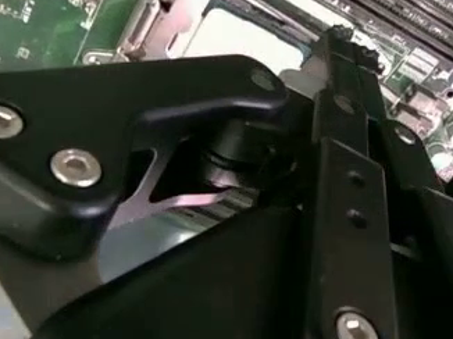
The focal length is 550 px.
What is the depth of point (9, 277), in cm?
6.6
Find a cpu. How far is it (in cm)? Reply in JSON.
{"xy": [238, 34], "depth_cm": 19.7}
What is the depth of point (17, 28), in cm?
20.6
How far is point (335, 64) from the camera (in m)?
0.14
